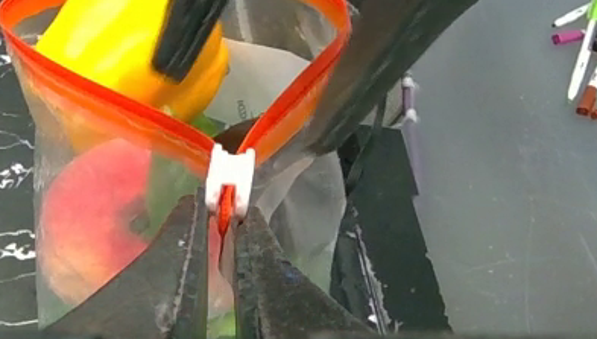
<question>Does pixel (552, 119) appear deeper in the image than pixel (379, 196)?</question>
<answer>yes</answer>
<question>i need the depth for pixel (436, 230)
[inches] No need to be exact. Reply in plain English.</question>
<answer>About 21in from the camera.</answer>
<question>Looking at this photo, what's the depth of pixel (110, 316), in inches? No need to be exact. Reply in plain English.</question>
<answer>Approximately 3in.</answer>
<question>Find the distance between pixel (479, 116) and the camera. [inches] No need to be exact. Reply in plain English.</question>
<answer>About 24in from the camera.</answer>
